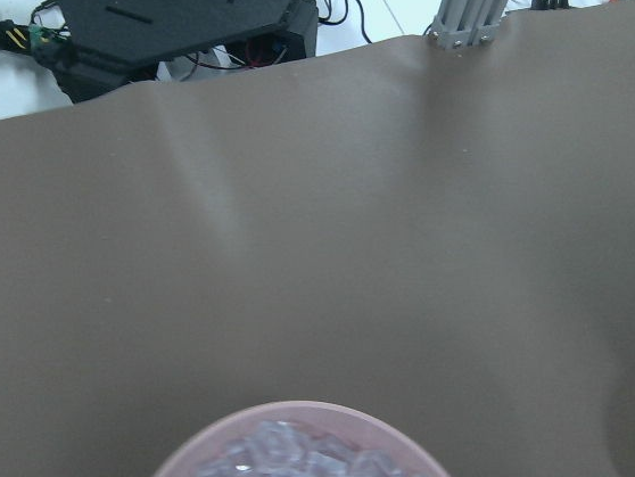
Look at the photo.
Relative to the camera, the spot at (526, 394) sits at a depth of 41cm.
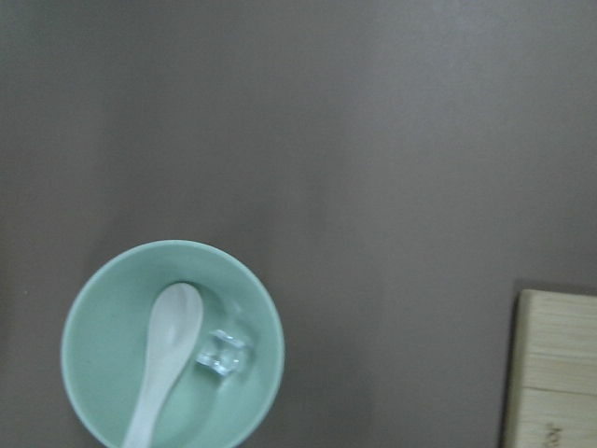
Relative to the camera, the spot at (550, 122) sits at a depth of 31cm.
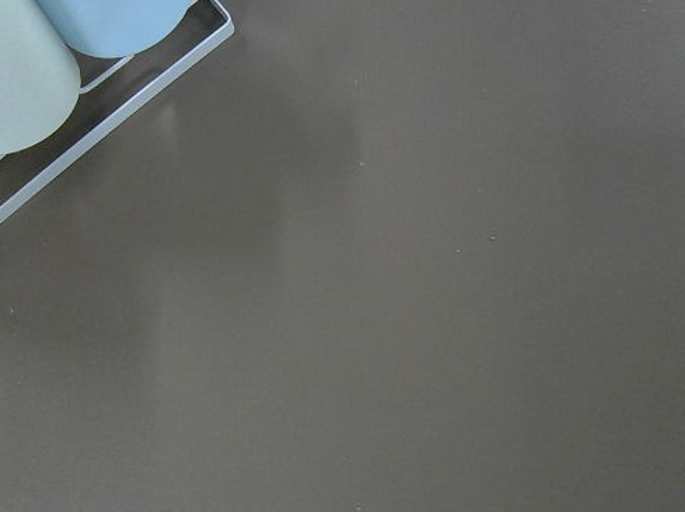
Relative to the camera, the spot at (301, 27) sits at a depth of 40cm.
